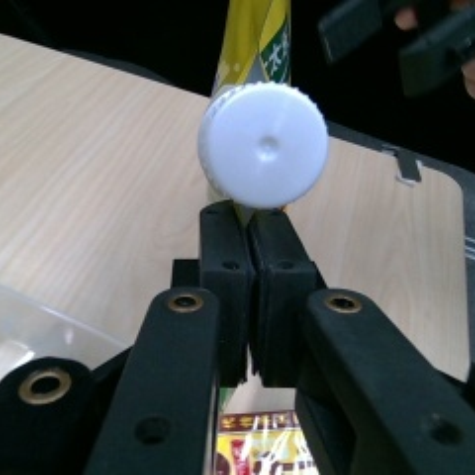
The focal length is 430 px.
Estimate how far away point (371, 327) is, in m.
0.069
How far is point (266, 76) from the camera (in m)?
0.108
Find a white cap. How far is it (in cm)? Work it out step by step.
Pixel: (264, 137)
Edges: (198, 146), (327, 146)
Apparent size = 327 - 198 = 129 px
Real size ≈ 2.6 cm
Depth = focal length × real size / apparent size = 430 × 2.6 / 129 = 8.7 cm
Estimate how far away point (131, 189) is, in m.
0.396
